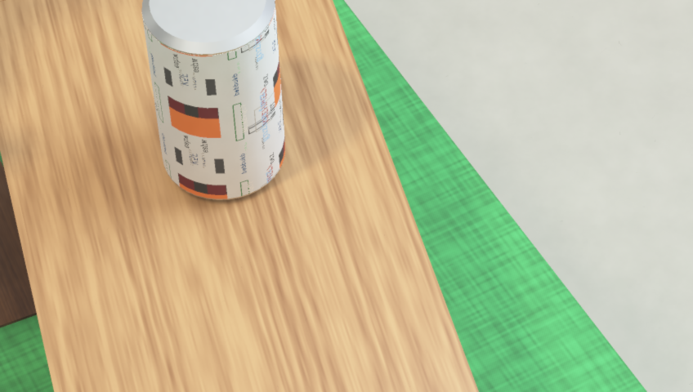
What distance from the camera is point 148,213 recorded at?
1132 millimetres

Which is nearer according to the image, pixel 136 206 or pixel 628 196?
pixel 136 206

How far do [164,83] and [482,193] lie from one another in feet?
1.16

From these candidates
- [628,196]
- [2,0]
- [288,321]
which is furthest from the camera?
[628,196]

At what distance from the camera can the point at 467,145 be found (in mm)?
2368

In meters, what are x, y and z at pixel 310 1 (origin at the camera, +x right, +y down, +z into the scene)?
(-0.020, -0.111, 1.226)

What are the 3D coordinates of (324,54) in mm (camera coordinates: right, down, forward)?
(-13, -79, 1200)

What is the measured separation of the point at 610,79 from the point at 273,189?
4.373ft

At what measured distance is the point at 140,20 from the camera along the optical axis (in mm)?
1220

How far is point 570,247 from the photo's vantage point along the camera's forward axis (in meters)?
2.28

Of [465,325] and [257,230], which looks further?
[465,325]

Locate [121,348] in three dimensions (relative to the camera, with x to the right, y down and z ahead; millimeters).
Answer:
(-113, 77, 1079)

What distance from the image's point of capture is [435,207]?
1368 millimetres

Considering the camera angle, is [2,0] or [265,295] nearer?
[265,295]

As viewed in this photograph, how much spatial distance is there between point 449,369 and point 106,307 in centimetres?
17.9

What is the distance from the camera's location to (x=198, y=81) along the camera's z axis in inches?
41.67

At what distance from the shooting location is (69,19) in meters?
1.22

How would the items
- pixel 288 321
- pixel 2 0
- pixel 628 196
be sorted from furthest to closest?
pixel 628 196 → pixel 2 0 → pixel 288 321

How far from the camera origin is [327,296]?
43.15 inches

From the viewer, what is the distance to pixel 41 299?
3.605 feet

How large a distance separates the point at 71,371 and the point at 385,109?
0.41 meters

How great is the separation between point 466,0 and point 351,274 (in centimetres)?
143.4

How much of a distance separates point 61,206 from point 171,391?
135 millimetres
